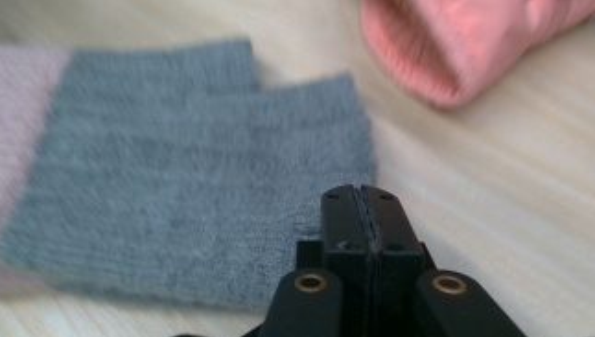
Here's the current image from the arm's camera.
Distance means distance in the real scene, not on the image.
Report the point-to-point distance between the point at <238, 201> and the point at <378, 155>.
5.9 centimetres

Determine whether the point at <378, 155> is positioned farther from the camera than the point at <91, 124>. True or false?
true

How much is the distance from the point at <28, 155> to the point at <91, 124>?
2.6 centimetres

